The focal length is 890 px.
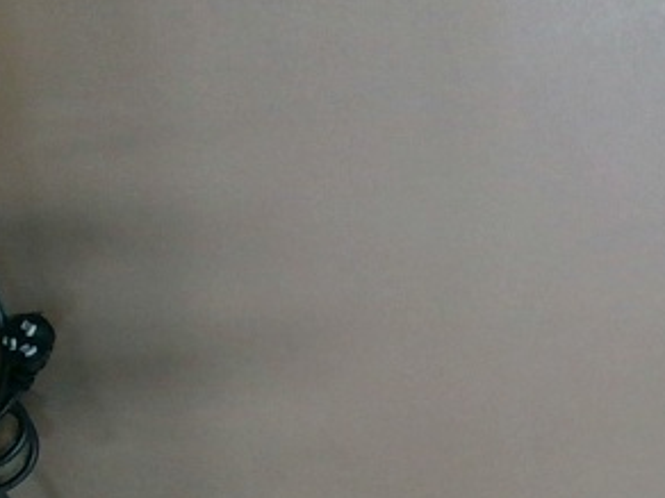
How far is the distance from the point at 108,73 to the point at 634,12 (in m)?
0.34

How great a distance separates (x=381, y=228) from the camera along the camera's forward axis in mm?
597

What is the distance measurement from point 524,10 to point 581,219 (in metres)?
0.14

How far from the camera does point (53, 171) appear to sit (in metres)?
0.61

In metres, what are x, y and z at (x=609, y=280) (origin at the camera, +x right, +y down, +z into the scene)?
(0.190, 0.022, 0.588)

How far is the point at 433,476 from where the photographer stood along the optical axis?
0.63 metres

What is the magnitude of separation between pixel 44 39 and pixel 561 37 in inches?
13.10

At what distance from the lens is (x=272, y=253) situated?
60.7cm

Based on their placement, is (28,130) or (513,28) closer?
(513,28)

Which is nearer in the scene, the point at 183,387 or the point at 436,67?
the point at 436,67

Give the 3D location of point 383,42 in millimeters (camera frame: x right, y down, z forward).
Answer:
(34, -134, 570)

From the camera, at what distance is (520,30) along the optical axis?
559mm

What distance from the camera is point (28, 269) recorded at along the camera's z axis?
2.050ft

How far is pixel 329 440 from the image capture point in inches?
24.93

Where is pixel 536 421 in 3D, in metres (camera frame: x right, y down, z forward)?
(0.145, 0.123, 0.617)

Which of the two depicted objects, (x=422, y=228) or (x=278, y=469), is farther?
(x=278, y=469)

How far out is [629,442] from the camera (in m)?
0.61

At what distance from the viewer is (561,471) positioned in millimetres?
624

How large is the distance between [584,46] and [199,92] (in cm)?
25.2

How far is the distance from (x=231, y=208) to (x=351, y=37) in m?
0.14

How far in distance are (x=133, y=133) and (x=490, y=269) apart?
25.4 centimetres
